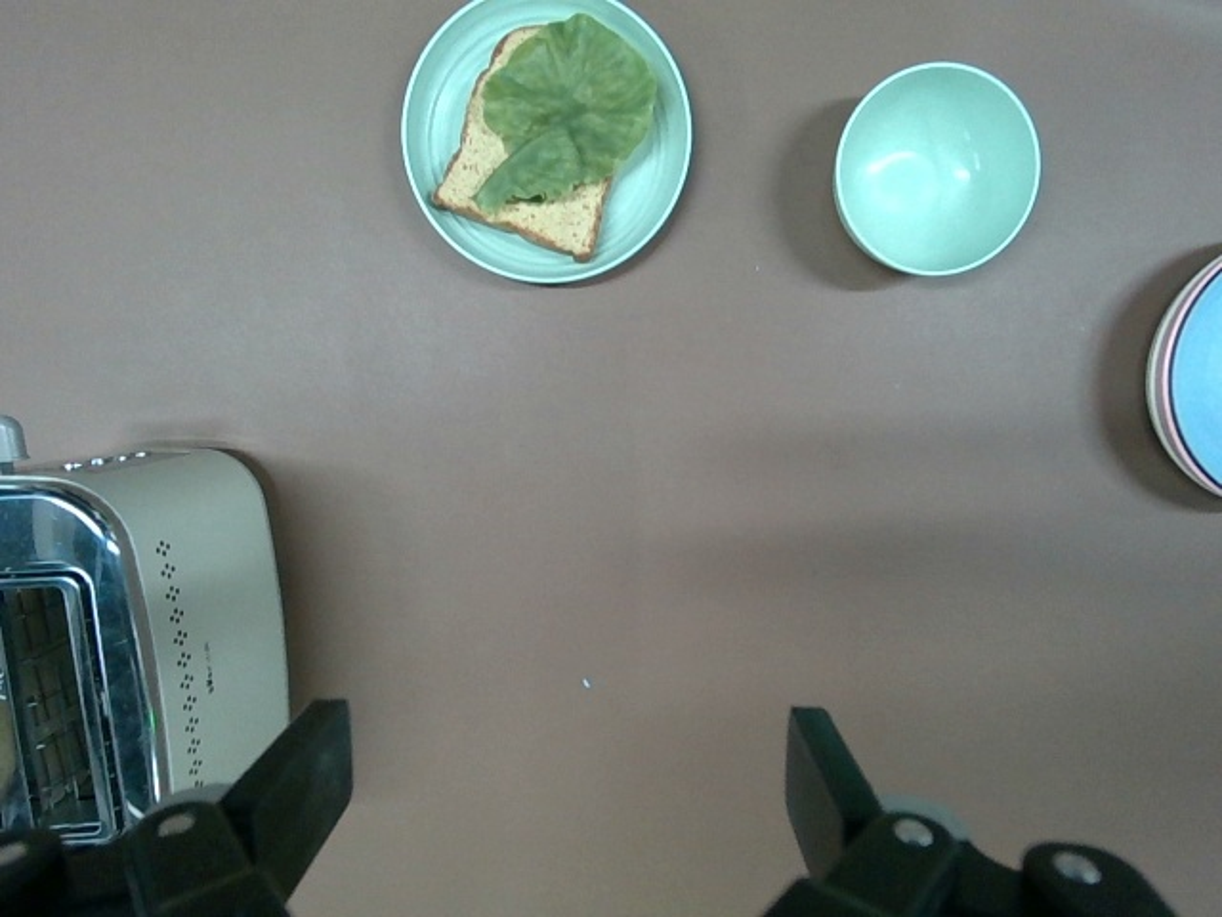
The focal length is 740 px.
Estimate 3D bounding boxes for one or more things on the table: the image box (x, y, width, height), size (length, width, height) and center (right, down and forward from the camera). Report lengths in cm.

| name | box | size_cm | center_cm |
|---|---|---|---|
| mint green bowl | [834, 63, 207, 212] | [12.9, 12.5, 5.1] | [21.9, -19.5, 50.8] |

